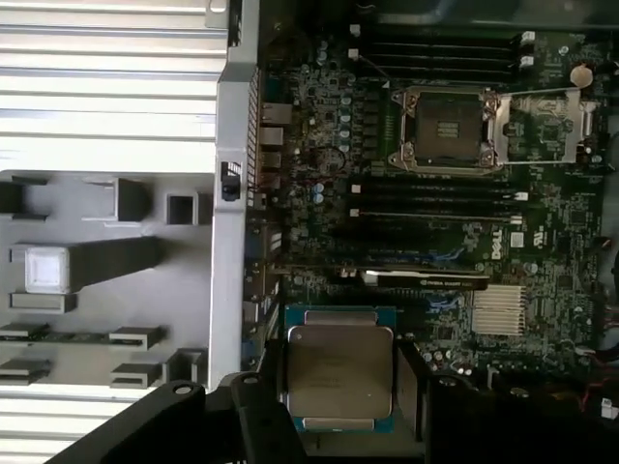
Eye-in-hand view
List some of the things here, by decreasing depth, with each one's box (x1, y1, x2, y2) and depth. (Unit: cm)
silver heatsink: [472, 285, 526, 336], 33.9 cm
metal CPU socket: [414, 94, 483, 165], 33.7 cm
green computer motherboard: [265, 30, 612, 376], 33.4 cm

